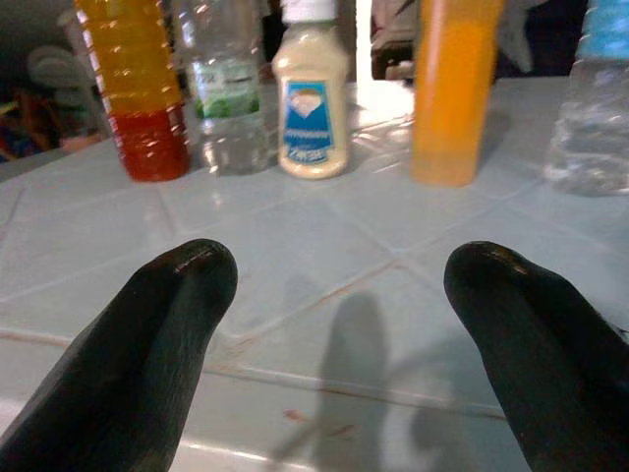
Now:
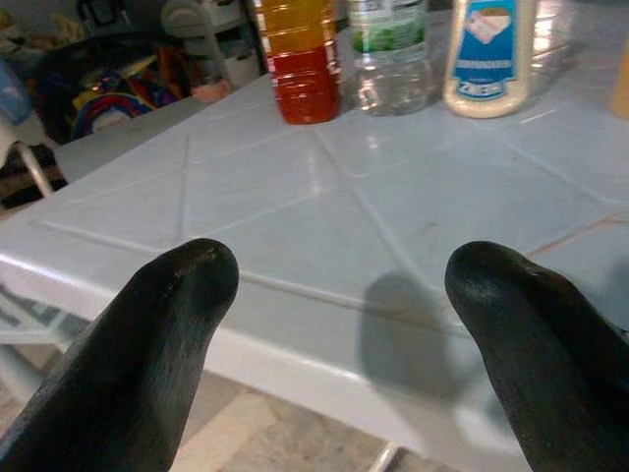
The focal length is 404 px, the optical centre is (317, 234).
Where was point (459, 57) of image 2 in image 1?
[286, 127]
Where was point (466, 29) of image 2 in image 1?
[288, 105]
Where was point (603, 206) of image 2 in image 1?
[386, 255]
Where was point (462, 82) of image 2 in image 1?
[291, 148]
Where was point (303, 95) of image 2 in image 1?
[148, 155]
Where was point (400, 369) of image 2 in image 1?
hidden
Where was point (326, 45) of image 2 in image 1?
[168, 110]
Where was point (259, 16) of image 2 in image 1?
[98, 77]
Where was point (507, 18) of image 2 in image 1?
[319, 98]
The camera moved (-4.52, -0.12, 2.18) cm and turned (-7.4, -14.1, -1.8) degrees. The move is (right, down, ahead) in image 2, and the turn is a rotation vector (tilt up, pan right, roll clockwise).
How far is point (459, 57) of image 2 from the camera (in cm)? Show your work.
Match in image 1: (286, 127)
Lens distortion: small
Without the rotation = (286, 127) rotated by (7.4, 14.1, 1.8) degrees = (392, 67)
Shift in x = 392 - 459 = -67 px
Pixels from centre = 392 - 317 = 75 px
Depth = (focal length · move right - pixels from centre · move ahead) / shift = (404 · (-4.52) - 75 · 2.18) / (-67) = (-1826.08 - 163.5) / (-67) = -1989.58 / (-67) = 29.7 cm
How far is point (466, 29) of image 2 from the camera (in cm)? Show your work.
Match in image 1: (288, 105)
Lens distortion: small
Without the rotation = (288, 105) rotated by (7.4, 14.1, 1.8) degrees = (395, 43)
Shift in x = 395 - 466 = -71 px
Pixels from centre = 395 - 317 = 78 px
Depth = (focal length · move right - pixels from centre · move ahead) / shift = (404 · (-4.52) - 78 · 2.18) / (-71) = (-1826.08 - 170.04) / (-71) = -1996.12 / (-71) = 28.1 cm
